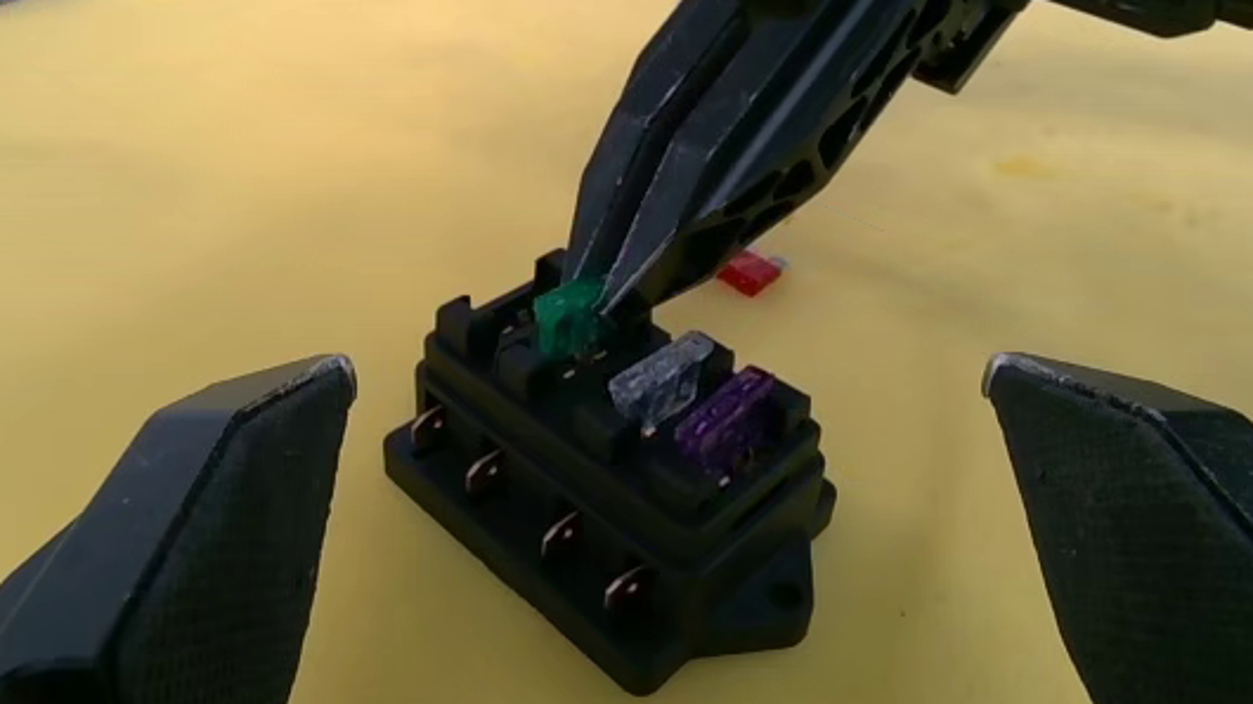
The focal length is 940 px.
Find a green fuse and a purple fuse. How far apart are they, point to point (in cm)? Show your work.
Green fuse: pixel (570, 324), depth ≈ 14.9 cm
Purple fuse: pixel (729, 426), depth ≈ 13.9 cm
Difference across the image ≈ 2.8 cm
Depth difference = 14.9 − 13.9 = 1.0 cm
Distance = √(difference across the image² + depth difference²) = √(2.8² + 1.0²) = 3.0 cm
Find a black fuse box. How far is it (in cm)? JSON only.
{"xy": [660, 563], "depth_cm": 13.6}
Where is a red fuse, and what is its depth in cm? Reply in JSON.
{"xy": [750, 272], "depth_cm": 22.1}
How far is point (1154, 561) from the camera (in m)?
0.073
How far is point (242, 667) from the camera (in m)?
0.071
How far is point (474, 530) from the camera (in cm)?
15.4
